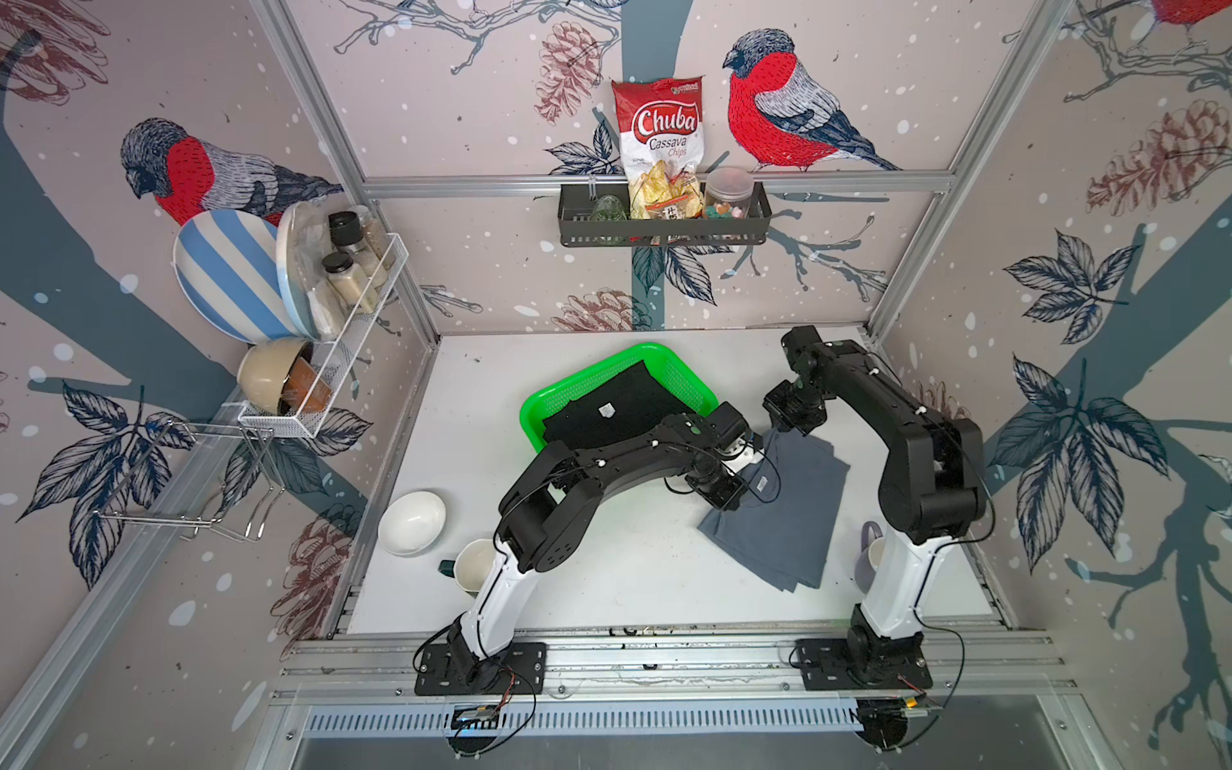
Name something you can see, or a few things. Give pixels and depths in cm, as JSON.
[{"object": "spice jar black lid", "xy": [346, 226], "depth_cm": 79.9}, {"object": "beige bowl", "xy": [262, 371], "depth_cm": 60.8}, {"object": "Chuba cassava chips bag", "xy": [663, 135], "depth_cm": 80.7}, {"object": "white wire rack", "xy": [373, 290], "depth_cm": 82.4}, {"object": "clear jar with lid", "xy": [731, 189], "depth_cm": 82.9}, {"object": "brown packet in rack", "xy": [309, 392], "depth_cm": 65.6}]
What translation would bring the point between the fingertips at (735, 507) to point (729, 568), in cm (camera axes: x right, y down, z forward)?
-1.5, 10.4, -2.1
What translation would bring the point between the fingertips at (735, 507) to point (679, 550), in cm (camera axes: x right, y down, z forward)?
-10.4, 8.0, -0.1
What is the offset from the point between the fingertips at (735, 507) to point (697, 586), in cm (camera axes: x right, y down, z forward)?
-7.6, 12.8, -4.0
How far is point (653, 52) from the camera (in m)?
0.81
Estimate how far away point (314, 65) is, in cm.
78.8
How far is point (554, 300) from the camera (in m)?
1.21
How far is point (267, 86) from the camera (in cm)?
73.9
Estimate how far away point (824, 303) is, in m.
1.25
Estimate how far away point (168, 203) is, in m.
0.59
